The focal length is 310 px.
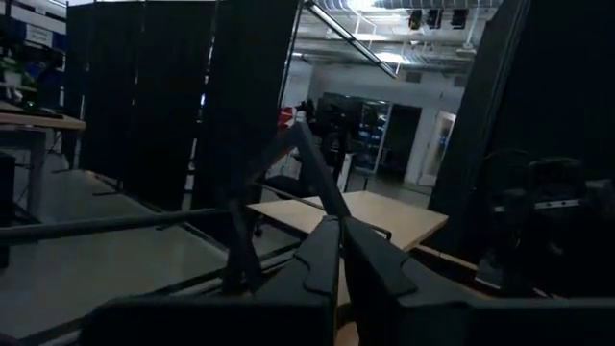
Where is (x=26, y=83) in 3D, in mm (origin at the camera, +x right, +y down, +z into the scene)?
(-1580, -518, 1717)

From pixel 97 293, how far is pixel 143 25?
82.71 inches

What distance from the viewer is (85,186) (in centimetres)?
296.1

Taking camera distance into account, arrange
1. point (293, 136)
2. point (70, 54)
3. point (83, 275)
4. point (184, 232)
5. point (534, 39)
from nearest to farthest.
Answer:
1. point (293, 136)
2. point (534, 39)
3. point (83, 275)
4. point (184, 232)
5. point (70, 54)

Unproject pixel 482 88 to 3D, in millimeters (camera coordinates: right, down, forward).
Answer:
(651, -328, 1160)

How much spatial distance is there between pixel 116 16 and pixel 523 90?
3172mm

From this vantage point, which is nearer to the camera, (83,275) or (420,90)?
(83,275)

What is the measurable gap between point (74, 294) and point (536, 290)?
1.908m

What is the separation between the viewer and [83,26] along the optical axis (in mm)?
3017

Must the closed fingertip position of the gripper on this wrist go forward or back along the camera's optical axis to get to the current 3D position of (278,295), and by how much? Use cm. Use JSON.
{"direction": "back", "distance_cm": 5.2}

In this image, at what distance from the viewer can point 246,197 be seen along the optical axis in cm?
40.2

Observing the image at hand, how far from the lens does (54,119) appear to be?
174.5 centimetres

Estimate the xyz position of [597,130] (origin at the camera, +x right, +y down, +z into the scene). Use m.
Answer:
(0.835, -0.133, 0.893)

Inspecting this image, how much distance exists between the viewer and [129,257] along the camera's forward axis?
1.974m

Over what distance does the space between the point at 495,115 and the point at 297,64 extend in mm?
3856

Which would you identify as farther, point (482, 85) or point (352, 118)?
point (352, 118)

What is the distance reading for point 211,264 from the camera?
6.988ft

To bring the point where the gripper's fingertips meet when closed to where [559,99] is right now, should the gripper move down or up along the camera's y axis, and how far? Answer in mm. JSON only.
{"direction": "up", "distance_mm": 253}

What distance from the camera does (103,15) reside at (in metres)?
2.846

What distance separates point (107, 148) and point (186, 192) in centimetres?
121.7

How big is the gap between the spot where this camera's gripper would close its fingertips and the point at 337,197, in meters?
0.203

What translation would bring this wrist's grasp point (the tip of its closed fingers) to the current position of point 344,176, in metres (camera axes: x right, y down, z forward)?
(0.372, -0.016, 3.320)

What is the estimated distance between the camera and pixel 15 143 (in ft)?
5.988

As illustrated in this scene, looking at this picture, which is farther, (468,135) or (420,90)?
(420,90)

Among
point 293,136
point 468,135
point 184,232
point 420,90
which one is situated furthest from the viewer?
point 420,90

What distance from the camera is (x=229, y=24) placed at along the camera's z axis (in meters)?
2.047

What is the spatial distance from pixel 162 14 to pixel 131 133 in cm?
105.5
